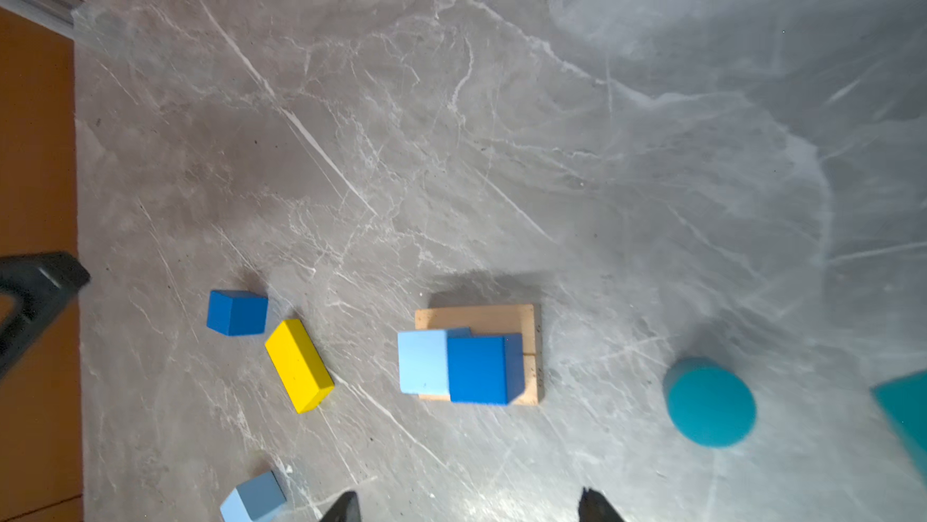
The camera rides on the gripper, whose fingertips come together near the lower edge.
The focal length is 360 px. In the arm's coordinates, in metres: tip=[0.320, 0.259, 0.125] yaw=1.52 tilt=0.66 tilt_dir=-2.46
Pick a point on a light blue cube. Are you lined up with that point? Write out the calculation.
Light blue cube: pixel (421, 362)
Where the gripper would land if lowered straight down: (561, 406)
Error right in the picture ~ -0.060 m
Error up in the picture ~ 0.025 m
Picture right, in the arm's axes = (cos(yaw), sin(yaw)) = (cos(1.52), sin(1.52)) = (0.051, 0.999)
Picture up, in the arm's axes = (-sin(yaw), cos(yaw)) = (-0.999, 0.051)
Move = error right * picture right + error up * picture up = -0.060 * (0.051, 0.999) + 0.025 * (-0.999, 0.051) = (-0.028, -0.059) m
Goal = tip + move = (0.320, 0.259) + (-0.028, -0.059) = (0.292, 0.200) m
Distance to move = sqrt((-0.028)**2 + (-0.059)**2) = 0.065 m
Lined up (within 0.02 m)? 0.065 >= 0.02, so no
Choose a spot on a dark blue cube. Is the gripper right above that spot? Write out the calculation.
Dark blue cube: pixel (476, 370)
Where the gripper would land if lowered straight down: (561, 406)
Error right in the picture ~ -0.029 m
Error up in the picture ~ 0.024 m
Picture right, in the arm's axes = (cos(yaw), sin(yaw)) = (cos(1.52), sin(1.52)) = (0.051, 0.999)
Picture up, in the arm's axes = (-sin(yaw), cos(yaw)) = (-0.999, 0.051)
Move = error right * picture right + error up * picture up = -0.029 * (0.051, 0.999) + 0.024 * (-0.999, 0.051) = (-0.025, -0.028) m
Goal = tip + move = (0.320, 0.259) + (-0.025, -0.028) = (0.295, 0.231) m
Distance to move = sqrt((-0.025)**2 + (-0.028)**2) = 0.038 m
Lined up (within 0.02 m)? 0.038 >= 0.02, so no
